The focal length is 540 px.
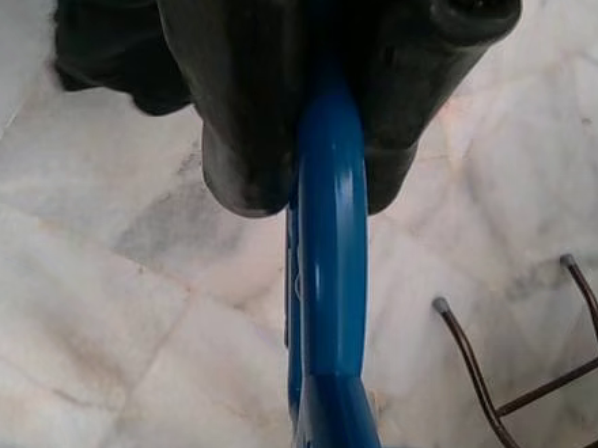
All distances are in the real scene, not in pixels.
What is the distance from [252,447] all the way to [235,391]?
115 millimetres

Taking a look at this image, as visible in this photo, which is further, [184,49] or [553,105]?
[553,105]

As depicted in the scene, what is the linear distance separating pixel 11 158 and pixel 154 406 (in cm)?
39.8

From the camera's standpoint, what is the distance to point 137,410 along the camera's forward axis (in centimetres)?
77.3

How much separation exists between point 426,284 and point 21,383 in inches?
27.11

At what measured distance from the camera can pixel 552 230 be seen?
1.196 meters

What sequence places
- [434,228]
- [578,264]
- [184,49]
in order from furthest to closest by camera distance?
1. [578,264]
2. [434,228]
3. [184,49]

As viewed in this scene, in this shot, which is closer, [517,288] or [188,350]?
[188,350]

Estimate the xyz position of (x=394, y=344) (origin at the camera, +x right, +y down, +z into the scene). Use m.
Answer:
(0.179, 0.225, 1.006)

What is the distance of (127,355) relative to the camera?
2.455 feet

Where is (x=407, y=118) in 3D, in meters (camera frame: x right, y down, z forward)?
(0.014, -0.013, 0.069)

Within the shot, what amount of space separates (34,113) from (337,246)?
0.668 meters

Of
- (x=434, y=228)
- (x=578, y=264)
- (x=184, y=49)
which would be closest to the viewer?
(x=184, y=49)

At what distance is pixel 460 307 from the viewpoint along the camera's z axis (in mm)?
1083

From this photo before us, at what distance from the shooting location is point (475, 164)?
3.335 ft

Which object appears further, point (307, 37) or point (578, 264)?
point (578, 264)

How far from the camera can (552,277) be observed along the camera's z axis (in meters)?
1.235

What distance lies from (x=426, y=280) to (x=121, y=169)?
1.939ft

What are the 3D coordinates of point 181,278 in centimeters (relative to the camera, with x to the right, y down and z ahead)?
(-16.7, 7.8, 76.8)

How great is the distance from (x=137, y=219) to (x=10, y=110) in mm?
199

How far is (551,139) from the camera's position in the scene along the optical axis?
1.122 meters

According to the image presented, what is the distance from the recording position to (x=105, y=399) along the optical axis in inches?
29.36

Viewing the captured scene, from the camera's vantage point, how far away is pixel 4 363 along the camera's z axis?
26.53 inches
